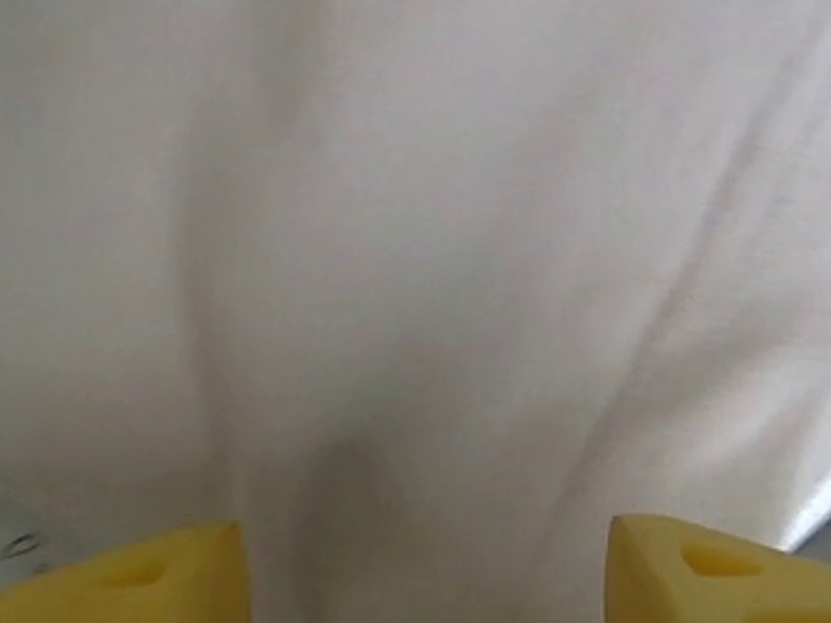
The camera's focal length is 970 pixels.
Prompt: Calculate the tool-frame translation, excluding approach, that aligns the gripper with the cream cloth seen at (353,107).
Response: 0.9cm left and 3.2cm up

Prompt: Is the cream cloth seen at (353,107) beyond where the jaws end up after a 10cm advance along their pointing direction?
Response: no

